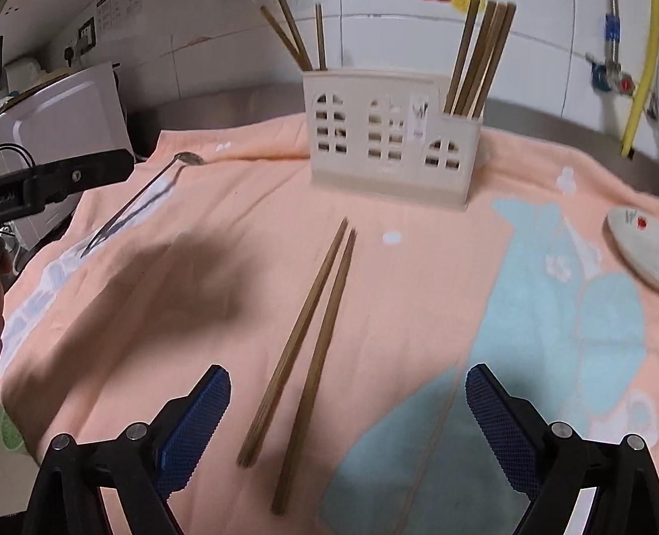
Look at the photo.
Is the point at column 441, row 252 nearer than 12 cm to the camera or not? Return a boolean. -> False
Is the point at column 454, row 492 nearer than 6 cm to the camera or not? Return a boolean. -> False
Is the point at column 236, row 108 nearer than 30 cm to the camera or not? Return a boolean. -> False
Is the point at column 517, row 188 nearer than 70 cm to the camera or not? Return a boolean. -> True
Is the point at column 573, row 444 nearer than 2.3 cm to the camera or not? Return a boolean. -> False
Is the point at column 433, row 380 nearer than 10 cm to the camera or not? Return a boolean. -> False
